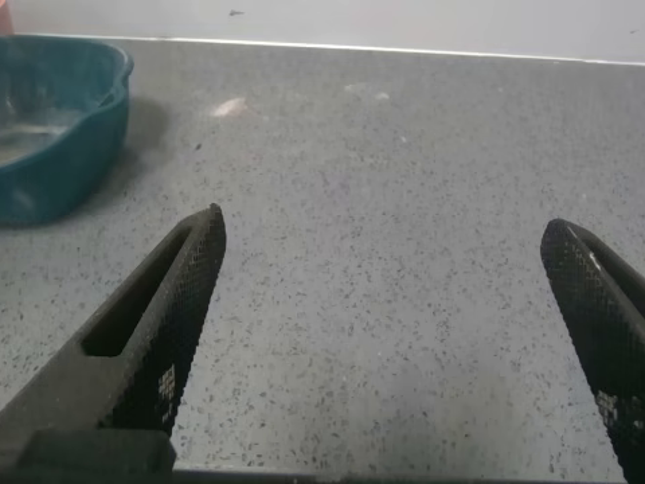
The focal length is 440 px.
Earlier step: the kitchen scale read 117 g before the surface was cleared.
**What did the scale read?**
117 g

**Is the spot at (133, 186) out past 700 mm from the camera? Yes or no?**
no

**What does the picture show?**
Two dark gripper fingers are spread over a speckled grey surface, with part of a teal container at the upper left.

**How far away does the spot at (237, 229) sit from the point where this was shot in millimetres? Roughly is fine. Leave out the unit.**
361

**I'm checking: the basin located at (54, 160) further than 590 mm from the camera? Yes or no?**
no

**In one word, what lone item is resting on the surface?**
Container

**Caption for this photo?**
Open gripper over speckled grey surface

